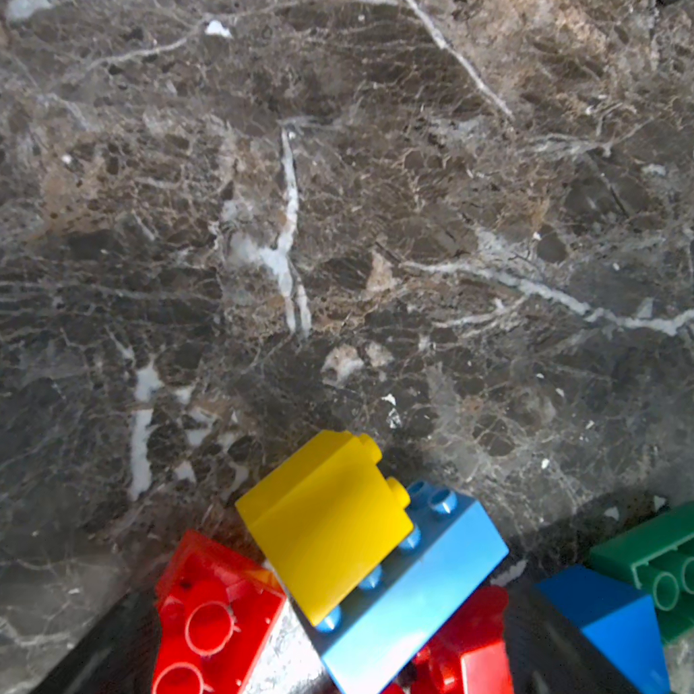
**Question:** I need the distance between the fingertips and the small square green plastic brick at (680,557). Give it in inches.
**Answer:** 6.7

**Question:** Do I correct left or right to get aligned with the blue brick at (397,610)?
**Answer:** right

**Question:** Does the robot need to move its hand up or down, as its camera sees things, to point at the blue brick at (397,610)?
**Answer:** down

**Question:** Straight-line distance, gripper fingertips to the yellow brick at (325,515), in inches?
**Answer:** 1.3

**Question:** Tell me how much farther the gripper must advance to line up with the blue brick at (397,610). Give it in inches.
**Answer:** 0.9

